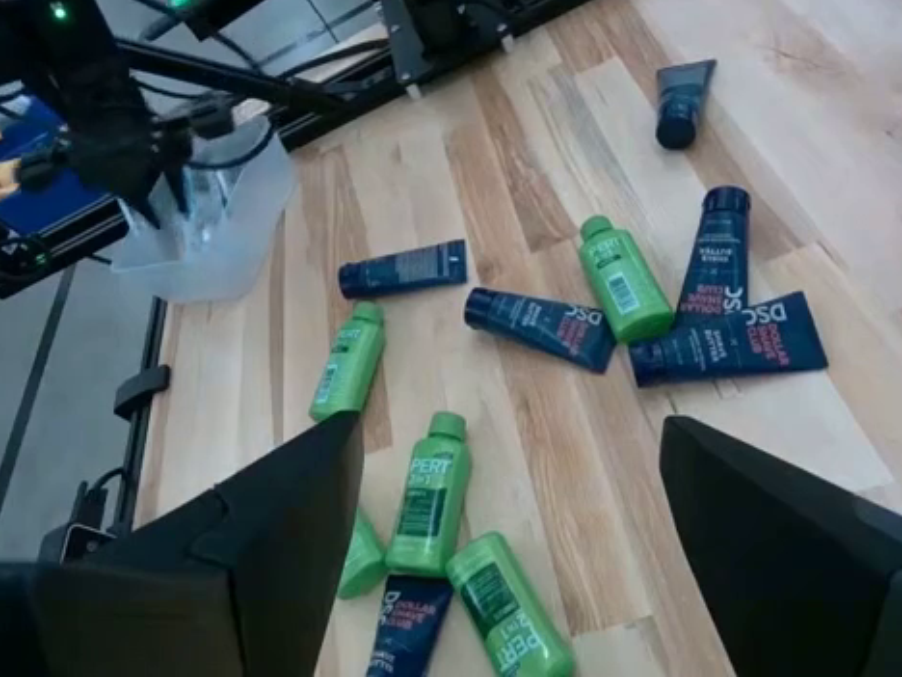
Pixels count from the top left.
Q: After going 9.1 cm forward, am I still short of the green bottles at (428, 488)? Return a boolean.
A: true
Q: How far should the hand move laterally to line up with the green bottles at (428, 488) in cm?
A: 2.6 cm left
Q: Is the navy tubes at (727, 344) still farther away than 54 cm along the line the tool tip is pointing? Return a boolean.
A: false
Q: Give the horizontal offset in the image from the fingertips to the navy tubes at (727, 344). Use cm.
A: 14.4 cm right
